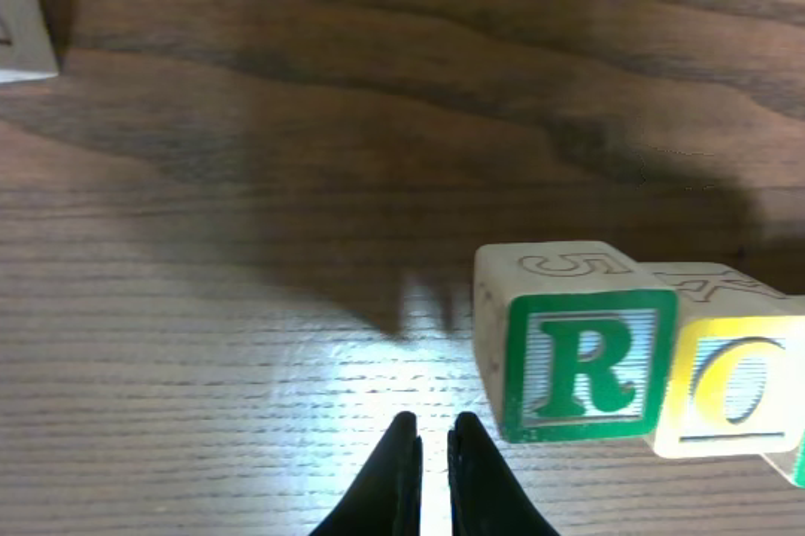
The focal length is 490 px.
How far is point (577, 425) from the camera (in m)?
0.088
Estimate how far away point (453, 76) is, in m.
0.095
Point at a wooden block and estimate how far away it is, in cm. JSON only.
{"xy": [574, 311], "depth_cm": 8.0}
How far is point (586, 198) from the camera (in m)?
0.106
